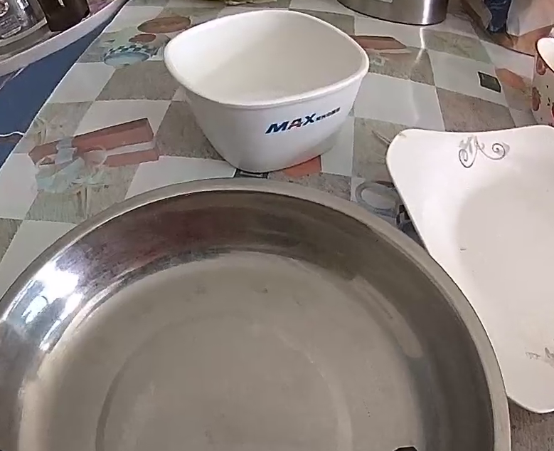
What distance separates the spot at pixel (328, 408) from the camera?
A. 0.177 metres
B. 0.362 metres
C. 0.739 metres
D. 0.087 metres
A. 0.177 metres
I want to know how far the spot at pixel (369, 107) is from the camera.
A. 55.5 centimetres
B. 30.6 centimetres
B. 30.6 centimetres
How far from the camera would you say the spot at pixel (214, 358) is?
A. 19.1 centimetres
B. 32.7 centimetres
A. 19.1 centimetres
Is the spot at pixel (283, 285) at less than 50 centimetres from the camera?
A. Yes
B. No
A. Yes
